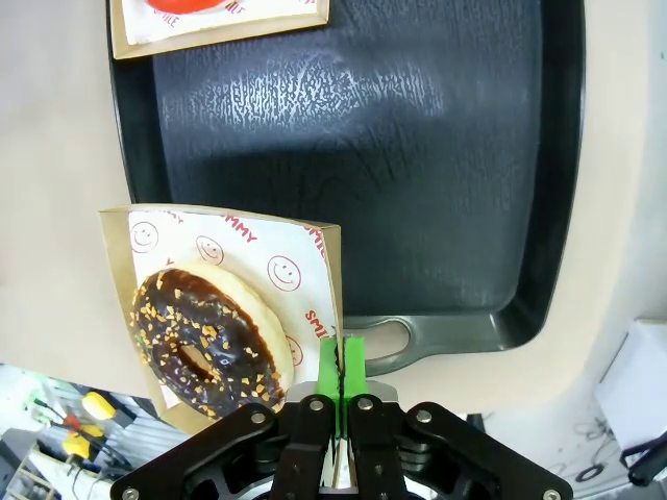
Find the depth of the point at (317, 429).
3.6 inches
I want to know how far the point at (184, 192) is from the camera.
9.7 inches
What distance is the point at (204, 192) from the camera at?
9.7 inches
